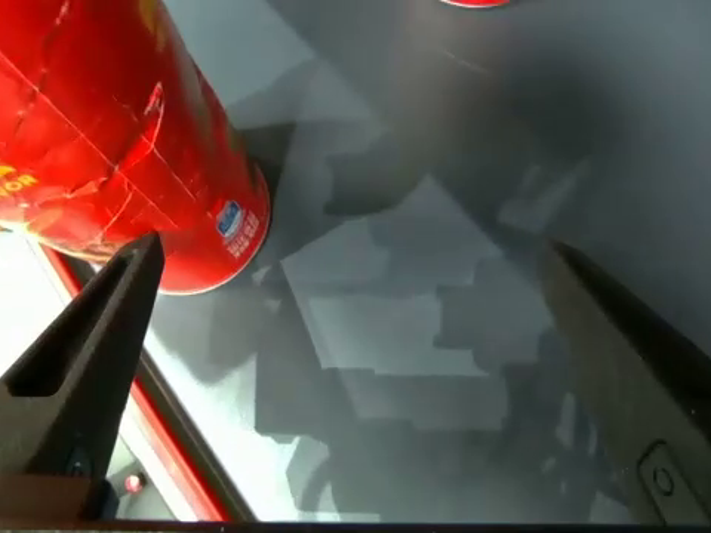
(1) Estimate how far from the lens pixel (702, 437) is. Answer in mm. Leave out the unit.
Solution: 71
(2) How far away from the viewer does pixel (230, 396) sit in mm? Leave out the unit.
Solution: 184
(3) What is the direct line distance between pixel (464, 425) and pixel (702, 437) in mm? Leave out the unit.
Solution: 116
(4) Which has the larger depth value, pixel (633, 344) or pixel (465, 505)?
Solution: pixel (465, 505)
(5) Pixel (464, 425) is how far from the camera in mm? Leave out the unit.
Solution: 182
